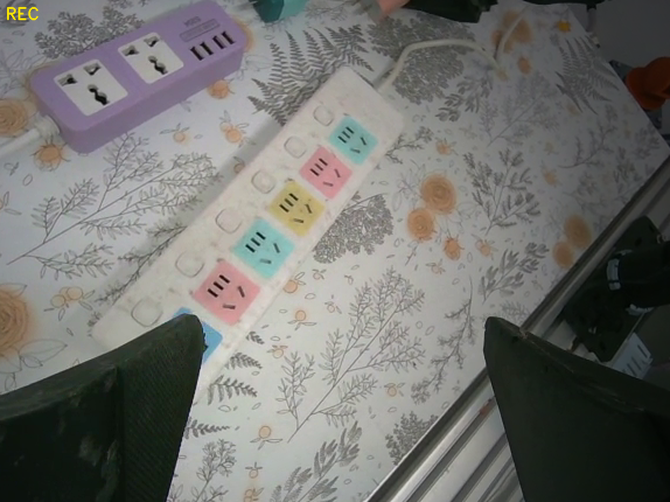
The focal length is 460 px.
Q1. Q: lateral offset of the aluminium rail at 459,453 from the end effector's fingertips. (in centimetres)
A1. right: 10.0

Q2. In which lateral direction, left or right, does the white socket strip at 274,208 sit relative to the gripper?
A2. left

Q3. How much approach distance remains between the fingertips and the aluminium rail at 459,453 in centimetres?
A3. 4.5

